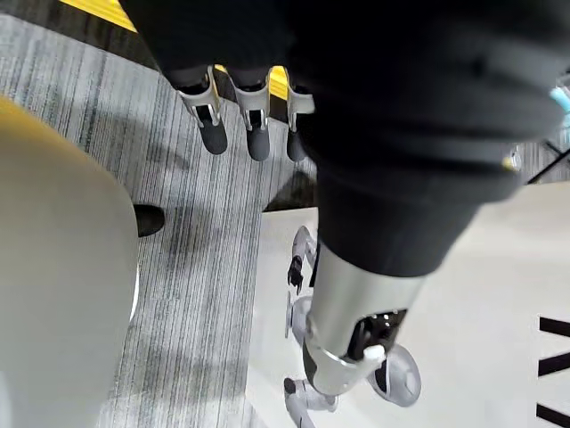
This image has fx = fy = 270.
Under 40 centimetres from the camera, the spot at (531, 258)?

Yep.

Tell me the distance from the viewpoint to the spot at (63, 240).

The camera is 14.3 centimetres from the spot at (63, 240).

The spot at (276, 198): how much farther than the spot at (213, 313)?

Looks like 9.5 centimetres.

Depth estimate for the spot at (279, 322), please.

I'd estimate 56.3 centimetres.

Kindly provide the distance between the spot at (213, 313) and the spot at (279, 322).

Just about 16.1 centimetres.

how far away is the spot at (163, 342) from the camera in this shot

Estimated at 56.4 centimetres.

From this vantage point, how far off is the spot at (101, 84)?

I'd estimate 51.7 centimetres.

